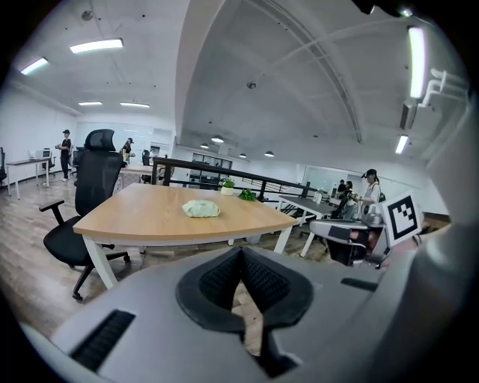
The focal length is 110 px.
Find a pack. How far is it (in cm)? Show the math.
Location: (201, 209)
Opposite edges: (182, 208), (218, 208)
Span in the image = 218 − 182 = 36 px
Actual span ≈ 18.4 cm
Distance = focal length × actual span ÷ span in the image = 110 × 18.4 ÷ 36 = 56.2 cm
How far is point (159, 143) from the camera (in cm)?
439.8
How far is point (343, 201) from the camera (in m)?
1.516
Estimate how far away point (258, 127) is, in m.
4.848
